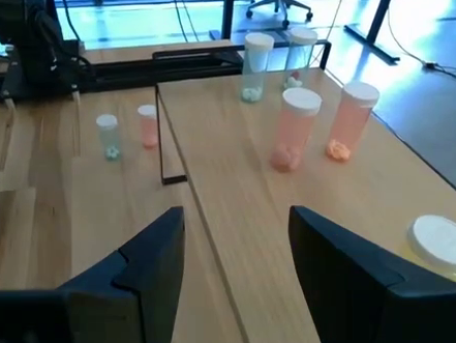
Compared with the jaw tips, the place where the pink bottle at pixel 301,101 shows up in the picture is higher.
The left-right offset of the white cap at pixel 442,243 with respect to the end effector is 9.1cm to the right.
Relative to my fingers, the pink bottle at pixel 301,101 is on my right.
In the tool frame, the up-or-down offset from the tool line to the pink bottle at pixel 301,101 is 1.4cm up.
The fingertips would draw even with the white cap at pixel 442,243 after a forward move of 2.8cm.
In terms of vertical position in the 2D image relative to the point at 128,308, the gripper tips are further up.
